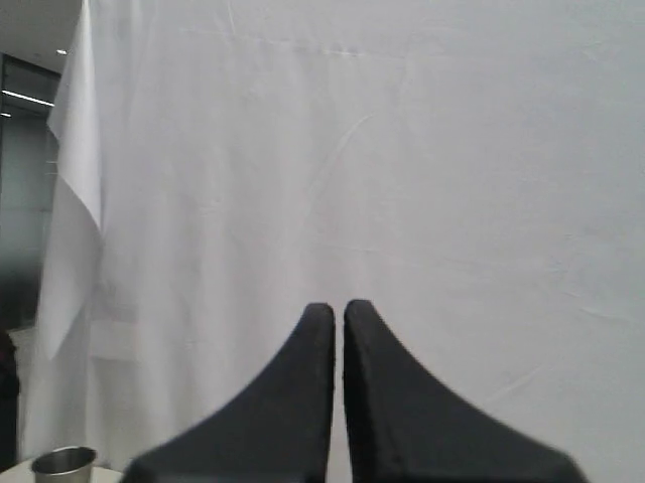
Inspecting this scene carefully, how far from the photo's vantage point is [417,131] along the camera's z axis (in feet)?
2.60

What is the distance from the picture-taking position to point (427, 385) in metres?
0.08

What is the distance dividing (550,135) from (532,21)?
16.9cm

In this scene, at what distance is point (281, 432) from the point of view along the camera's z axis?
0.205 feet

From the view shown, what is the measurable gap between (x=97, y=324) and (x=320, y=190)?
52.7 cm

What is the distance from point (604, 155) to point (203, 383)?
760 mm

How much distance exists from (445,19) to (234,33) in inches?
14.45

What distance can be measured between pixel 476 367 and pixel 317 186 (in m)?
0.38

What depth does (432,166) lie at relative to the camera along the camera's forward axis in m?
0.79

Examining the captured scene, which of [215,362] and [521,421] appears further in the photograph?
[215,362]

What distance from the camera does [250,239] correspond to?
0.88 metres

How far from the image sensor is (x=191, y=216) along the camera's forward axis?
36.02 inches

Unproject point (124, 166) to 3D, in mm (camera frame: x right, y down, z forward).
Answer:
(-377, -106, 955)

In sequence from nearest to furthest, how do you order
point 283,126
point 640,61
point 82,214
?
1. point 640,61
2. point 283,126
3. point 82,214

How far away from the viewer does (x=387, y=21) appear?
0.81m

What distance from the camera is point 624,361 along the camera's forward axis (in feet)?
2.32

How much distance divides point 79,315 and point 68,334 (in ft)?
0.16

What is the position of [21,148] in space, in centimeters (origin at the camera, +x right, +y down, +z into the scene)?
(-264.0, -64.7, 441.6)

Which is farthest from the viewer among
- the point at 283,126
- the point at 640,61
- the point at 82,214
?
the point at 82,214

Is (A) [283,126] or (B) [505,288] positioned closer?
(B) [505,288]

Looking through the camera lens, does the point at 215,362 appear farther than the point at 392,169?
Yes

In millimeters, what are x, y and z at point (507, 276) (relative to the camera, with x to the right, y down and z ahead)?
(282, 83, 757)

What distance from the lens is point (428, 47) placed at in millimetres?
784
